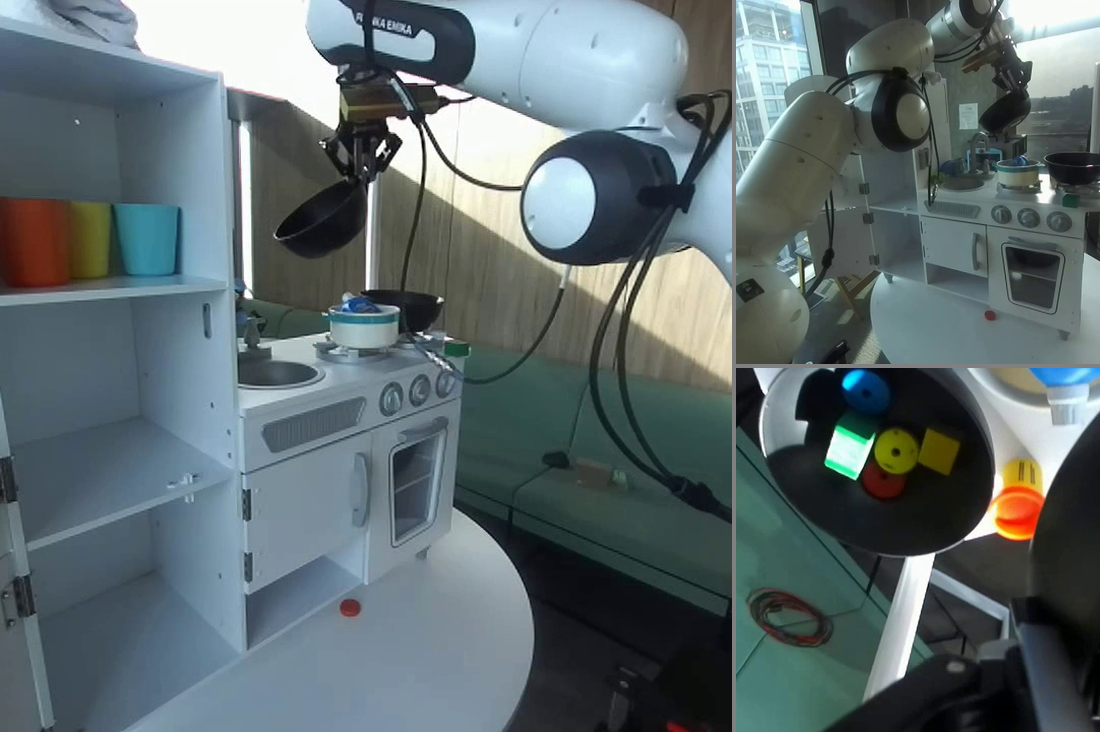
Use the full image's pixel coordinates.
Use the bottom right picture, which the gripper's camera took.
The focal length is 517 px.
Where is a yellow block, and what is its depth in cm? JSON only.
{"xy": [940, 452], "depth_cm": 40.7}
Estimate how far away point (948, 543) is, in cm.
40.2
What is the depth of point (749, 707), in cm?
205.3
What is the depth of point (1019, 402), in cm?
31.5
